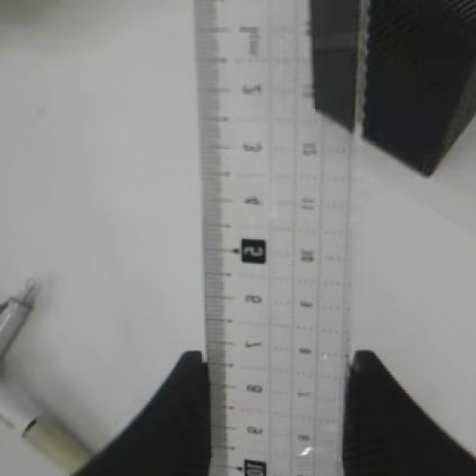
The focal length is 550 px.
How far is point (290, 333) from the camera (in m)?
0.112
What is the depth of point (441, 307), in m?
0.258
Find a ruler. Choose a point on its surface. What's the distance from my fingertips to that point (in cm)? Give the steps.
Where the fingertips would meet: at (275, 367), depth ≈ 12.1 cm
Ruler: at (277, 161), depth ≈ 10.3 cm
Forward = object depth - fingertip depth = 10.3 - 12.1 = -1.8 cm
Right of the fingertips ≈ 0.0 cm
Down from the fingertips ≈ -4.2 cm
Distance = sqrt(forward^2 + right^2 + down^2) = sqrt((-1.8)^2 + 0.0^2 + (-4.2)^2) = 4.6 cm
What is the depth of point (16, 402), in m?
0.248
